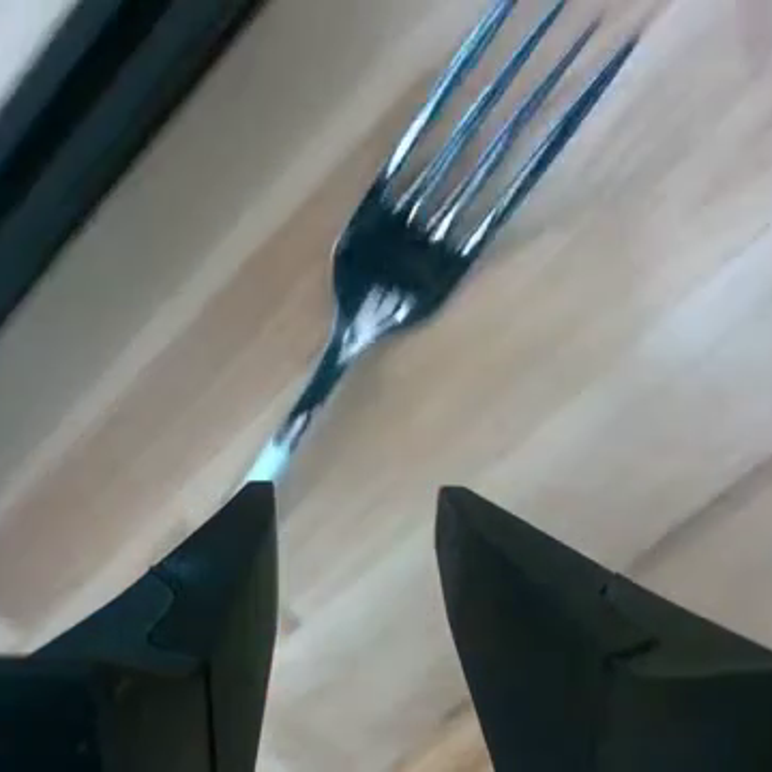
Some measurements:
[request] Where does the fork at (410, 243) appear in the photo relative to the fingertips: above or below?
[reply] above
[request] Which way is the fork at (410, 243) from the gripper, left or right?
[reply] right
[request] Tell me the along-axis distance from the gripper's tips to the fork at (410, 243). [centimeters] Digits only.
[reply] 4.3
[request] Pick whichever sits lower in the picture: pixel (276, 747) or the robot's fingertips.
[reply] pixel (276, 747)
